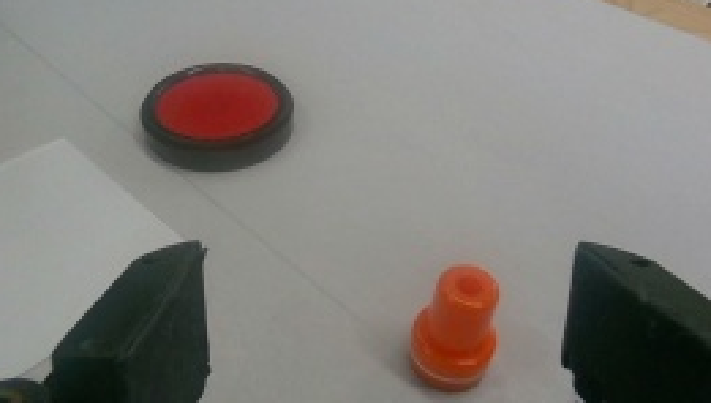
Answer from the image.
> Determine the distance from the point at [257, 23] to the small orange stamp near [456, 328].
roughly 25.3 centimeters
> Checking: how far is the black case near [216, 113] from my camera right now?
roughly 26.7 centimeters
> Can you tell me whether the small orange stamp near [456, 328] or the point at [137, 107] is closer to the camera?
the small orange stamp near [456, 328]
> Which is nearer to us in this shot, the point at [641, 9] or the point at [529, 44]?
the point at [529, 44]
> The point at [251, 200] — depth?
roughly 24.4 centimeters
